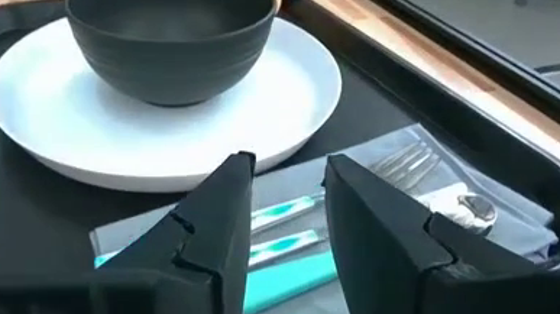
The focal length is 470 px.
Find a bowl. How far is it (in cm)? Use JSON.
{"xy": [171, 22], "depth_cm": 40.6}
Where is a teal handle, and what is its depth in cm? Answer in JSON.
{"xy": [290, 279], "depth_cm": 21.7}
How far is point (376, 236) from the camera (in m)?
0.072
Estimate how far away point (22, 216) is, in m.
0.261
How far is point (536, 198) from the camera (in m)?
0.291
